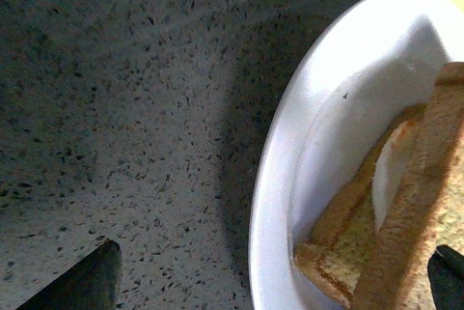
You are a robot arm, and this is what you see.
How far am I from the plate at (269, 227), measured at the fingertips?
Something like 3.9 centimetres.
